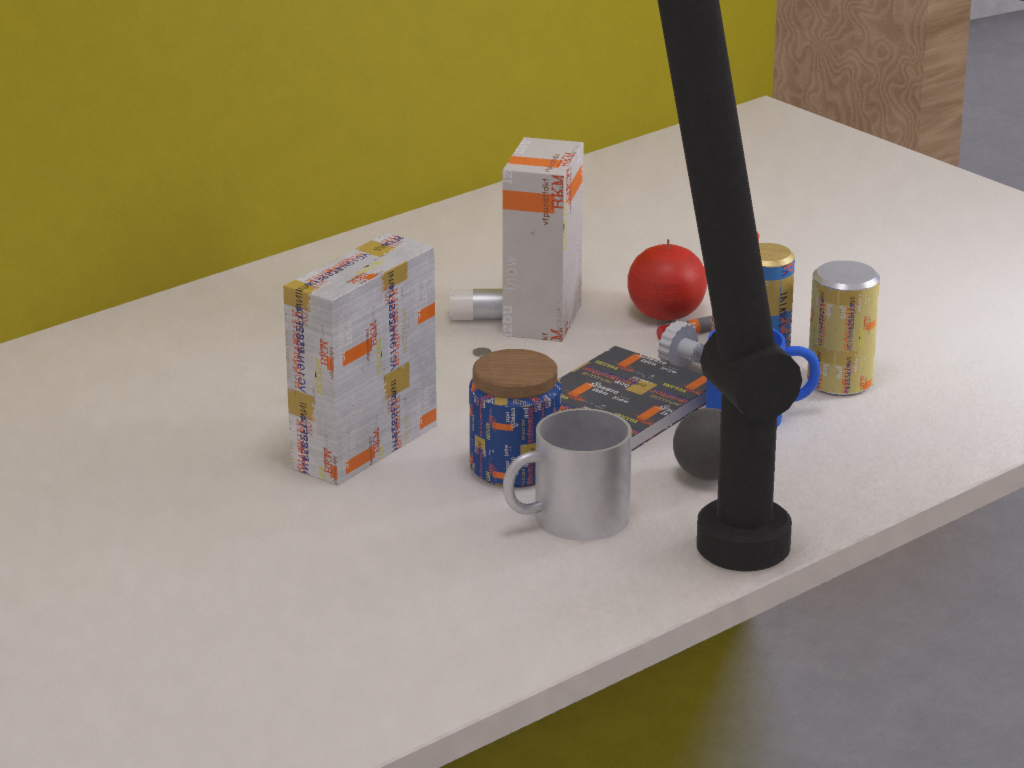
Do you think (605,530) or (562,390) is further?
(562,390)

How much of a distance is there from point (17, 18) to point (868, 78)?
223.3 centimetres

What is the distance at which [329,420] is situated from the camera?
2.509m

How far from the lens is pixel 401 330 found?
8.373 feet

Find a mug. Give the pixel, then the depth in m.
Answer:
(578,475), 2.414 m

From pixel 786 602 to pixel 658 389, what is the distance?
1.177m

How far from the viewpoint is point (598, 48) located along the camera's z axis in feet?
10.617

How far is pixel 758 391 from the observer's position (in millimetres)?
2318

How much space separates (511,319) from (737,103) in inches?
29.06

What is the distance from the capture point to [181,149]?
287.9 centimetres

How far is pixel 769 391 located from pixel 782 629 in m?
1.451

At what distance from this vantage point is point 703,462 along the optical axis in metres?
2.509

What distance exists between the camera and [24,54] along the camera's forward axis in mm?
2709

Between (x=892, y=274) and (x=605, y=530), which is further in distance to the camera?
(x=892, y=274)

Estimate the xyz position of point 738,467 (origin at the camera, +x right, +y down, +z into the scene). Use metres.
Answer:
(0.197, 0.073, 2.366)

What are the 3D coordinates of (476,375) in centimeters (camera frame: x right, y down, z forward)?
(-3.3, -0.8, 250.4)

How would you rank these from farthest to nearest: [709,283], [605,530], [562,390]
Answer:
[562,390] > [605,530] > [709,283]

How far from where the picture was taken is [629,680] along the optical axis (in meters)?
3.613

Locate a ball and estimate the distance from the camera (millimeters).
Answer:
[699,443], 2506 millimeters
